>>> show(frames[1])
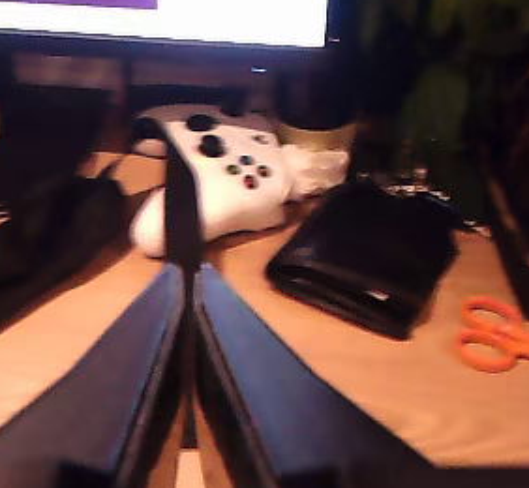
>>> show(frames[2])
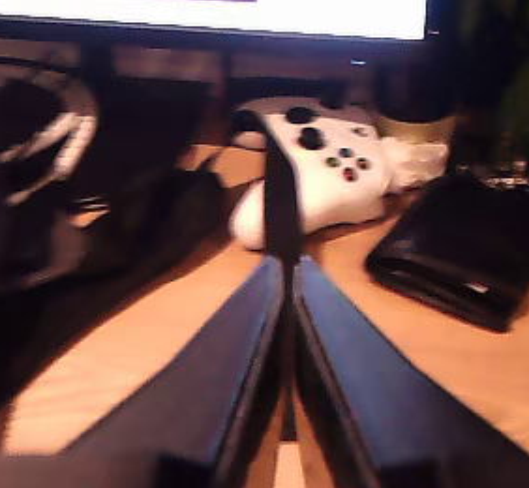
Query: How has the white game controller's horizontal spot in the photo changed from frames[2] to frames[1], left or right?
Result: Left
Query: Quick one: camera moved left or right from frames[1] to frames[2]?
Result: Left
